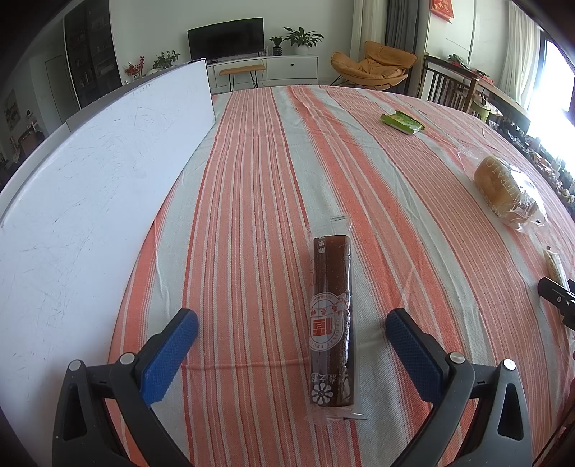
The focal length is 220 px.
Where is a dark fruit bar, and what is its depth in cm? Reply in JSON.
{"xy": [330, 308], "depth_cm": 10.1}
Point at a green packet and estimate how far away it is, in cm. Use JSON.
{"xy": [398, 120], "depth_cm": 25.8}
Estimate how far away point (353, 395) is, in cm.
8.0
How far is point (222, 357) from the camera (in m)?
0.10
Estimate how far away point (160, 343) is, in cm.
7.3
